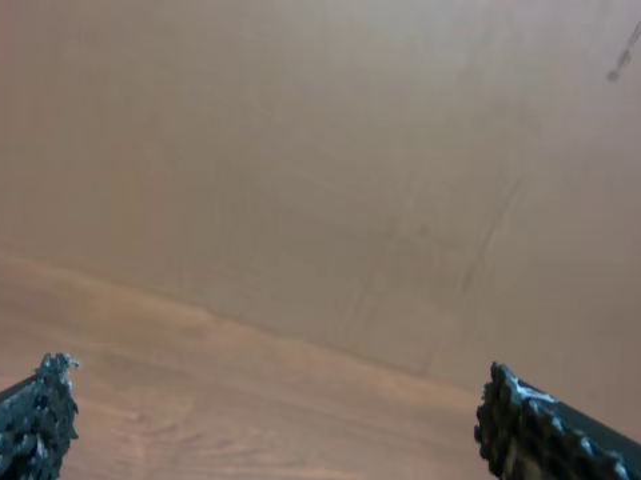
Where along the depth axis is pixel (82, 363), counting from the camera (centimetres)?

Approx. 48.2cm.

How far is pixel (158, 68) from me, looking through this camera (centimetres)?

Approx. 58.6cm.

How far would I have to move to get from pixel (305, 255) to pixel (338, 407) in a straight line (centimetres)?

Approx. 22.6cm.

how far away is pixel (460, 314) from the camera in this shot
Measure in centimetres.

Approx. 72.1cm.

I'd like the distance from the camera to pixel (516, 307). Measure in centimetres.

Approx. 72.3cm.

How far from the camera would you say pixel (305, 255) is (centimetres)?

Approx. 67.8cm.

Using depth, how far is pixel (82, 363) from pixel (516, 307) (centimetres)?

Approx. 63.9cm.

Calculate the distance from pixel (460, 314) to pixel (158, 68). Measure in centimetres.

Approx. 59.1cm.

